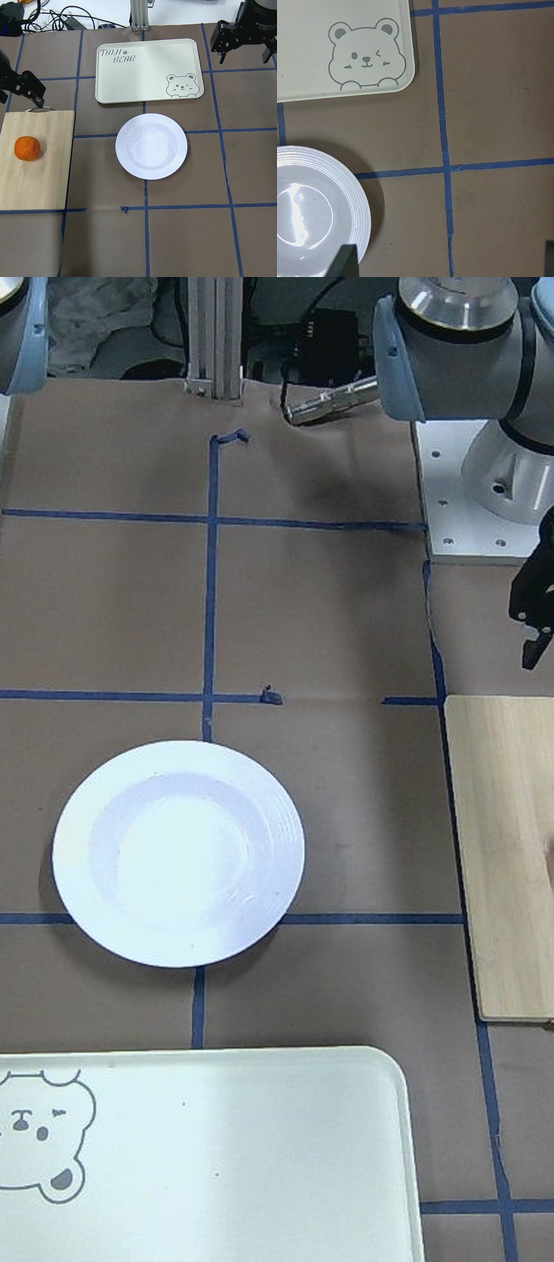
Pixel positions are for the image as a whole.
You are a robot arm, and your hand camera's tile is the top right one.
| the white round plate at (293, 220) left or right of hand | left |
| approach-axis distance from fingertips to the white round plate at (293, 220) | 30 centimeters |
